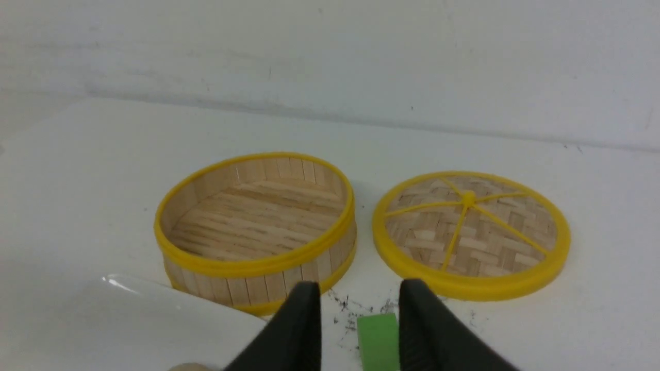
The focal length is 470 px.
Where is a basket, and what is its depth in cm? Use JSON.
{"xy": [255, 231], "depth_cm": 54.2}
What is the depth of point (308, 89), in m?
0.839
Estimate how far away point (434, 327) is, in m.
0.090
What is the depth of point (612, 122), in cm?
68.0
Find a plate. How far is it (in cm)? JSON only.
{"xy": [131, 325], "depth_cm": 46.2}
